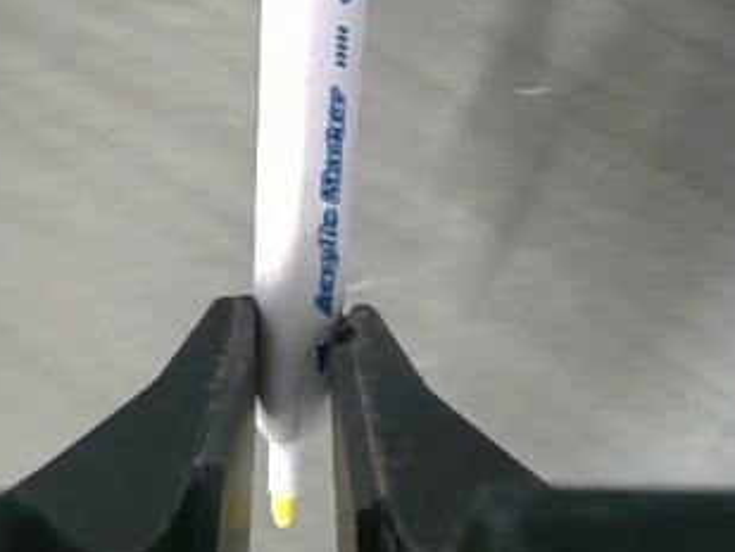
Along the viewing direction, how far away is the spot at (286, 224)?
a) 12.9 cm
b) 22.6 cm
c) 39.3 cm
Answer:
a
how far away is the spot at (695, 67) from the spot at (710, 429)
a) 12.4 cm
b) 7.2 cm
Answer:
b
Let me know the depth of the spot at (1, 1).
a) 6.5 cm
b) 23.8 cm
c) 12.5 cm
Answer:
b
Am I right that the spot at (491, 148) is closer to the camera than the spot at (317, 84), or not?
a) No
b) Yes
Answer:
a
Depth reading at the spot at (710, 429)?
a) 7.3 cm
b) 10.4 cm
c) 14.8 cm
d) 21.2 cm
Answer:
d
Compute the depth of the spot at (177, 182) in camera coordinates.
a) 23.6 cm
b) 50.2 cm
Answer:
a
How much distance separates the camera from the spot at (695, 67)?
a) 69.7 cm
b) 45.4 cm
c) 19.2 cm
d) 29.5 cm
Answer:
c
